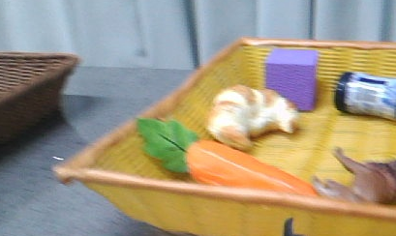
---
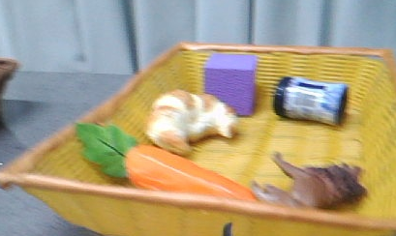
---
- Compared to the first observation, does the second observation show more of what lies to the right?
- yes
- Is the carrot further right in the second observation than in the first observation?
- no
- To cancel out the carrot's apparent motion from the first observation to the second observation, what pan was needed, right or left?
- left
